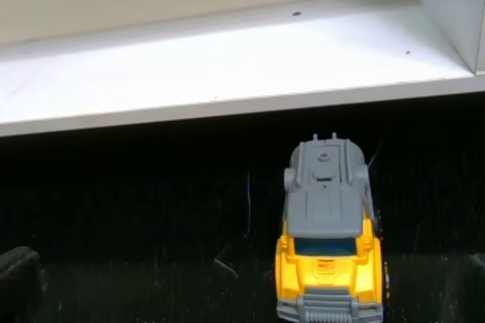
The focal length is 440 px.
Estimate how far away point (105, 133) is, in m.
0.49
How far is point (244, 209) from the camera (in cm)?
34.5
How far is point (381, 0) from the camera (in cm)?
40.8
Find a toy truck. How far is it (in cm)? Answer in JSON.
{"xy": [330, 268], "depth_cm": 22.7}
